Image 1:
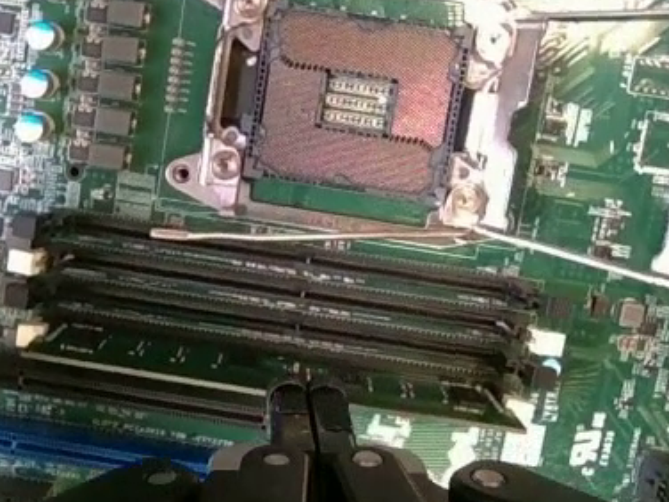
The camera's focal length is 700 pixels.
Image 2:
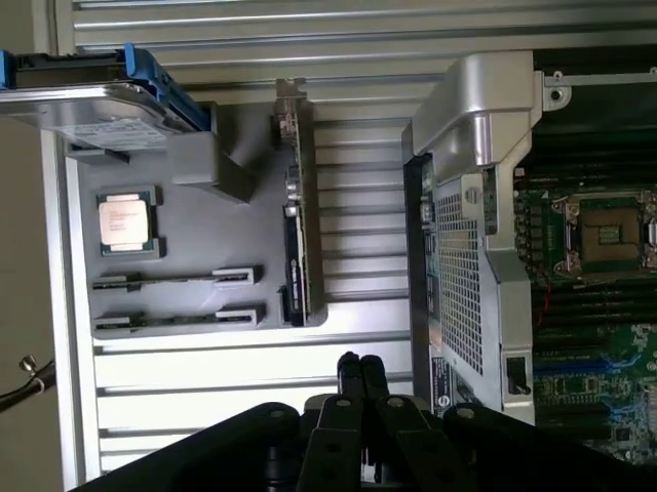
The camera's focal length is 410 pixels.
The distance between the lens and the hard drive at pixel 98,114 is 247 mm.
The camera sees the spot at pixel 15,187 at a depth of 1231 mm.
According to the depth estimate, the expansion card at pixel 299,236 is 294 mm from the camera.
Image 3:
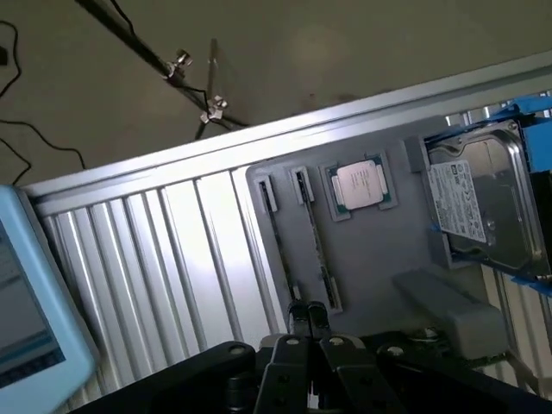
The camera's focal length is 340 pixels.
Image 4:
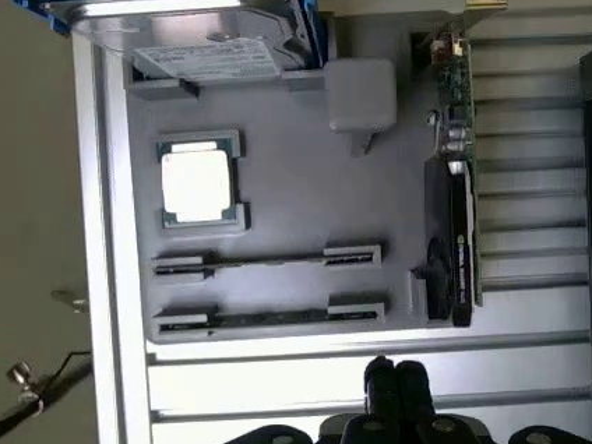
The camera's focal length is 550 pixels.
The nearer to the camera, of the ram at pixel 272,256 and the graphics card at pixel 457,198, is the graphics card.
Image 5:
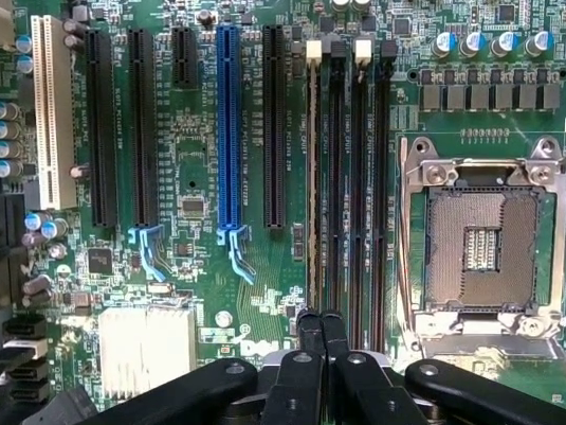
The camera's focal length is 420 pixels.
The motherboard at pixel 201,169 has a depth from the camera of 198 mm.
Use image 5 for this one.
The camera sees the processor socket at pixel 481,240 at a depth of 191 mm.
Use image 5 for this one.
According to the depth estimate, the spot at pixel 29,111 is 197 mm from the camera.
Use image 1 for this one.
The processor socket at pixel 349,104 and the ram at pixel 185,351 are 85 mm apart.
